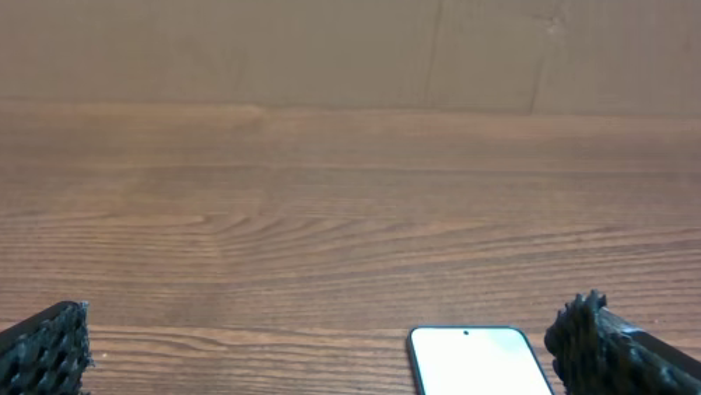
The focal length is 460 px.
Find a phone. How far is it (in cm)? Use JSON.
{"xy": [476, 366], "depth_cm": 27.2}
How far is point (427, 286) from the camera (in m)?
0.334
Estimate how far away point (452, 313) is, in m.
0.313
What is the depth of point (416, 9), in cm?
56.4
